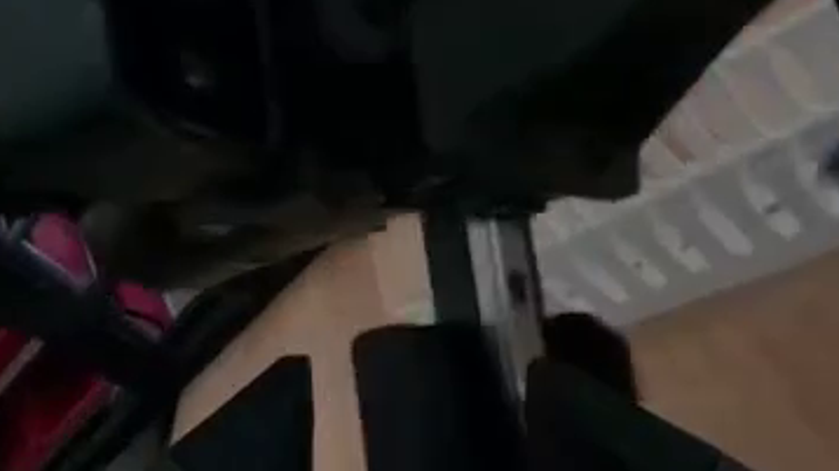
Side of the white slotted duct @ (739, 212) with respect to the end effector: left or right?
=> right
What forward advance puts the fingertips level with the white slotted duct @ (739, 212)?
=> 0.143 meters
